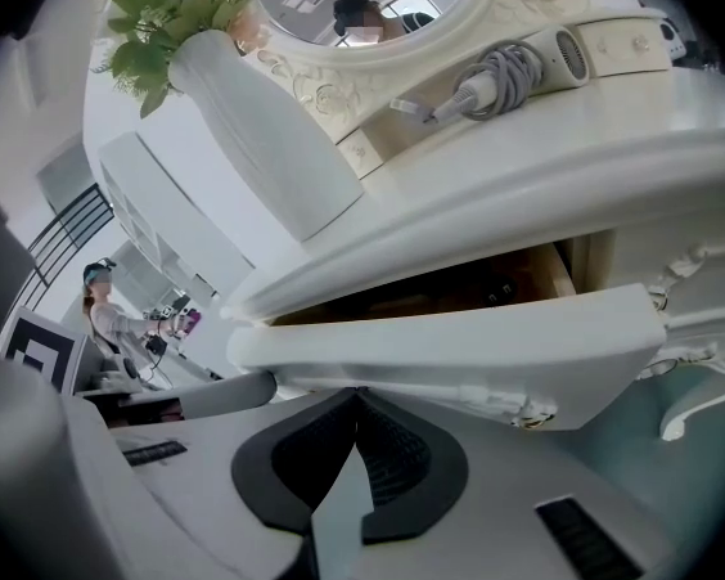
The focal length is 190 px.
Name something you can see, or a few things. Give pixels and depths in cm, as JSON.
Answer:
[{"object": "open drawer", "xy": [460, 341], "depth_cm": 8.6}]

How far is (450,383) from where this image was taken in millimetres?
86

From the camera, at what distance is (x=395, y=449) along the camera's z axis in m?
0.069

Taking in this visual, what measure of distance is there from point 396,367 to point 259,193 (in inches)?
7.06

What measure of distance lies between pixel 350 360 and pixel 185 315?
1.898 metres

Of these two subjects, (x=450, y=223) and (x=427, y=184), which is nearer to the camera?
(x=450, y=223)

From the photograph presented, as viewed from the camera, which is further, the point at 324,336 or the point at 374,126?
the point at 374,126

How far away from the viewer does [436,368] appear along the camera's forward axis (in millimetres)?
88

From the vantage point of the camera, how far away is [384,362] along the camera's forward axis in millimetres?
102

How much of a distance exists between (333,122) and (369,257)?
443 mm

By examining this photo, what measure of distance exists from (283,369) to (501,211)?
0.168 meters

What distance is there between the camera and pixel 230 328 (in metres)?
0.873

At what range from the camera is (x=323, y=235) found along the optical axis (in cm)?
14.8

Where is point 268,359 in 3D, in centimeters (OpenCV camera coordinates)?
(-8.0, 5.9, 14.9)

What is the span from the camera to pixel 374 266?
9.3 cm

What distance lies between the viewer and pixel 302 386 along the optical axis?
0.143 m

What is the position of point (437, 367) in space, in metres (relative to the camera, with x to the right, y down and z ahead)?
(0.036, 0.037, 0.087)

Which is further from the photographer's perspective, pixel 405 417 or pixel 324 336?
pixel 324 336
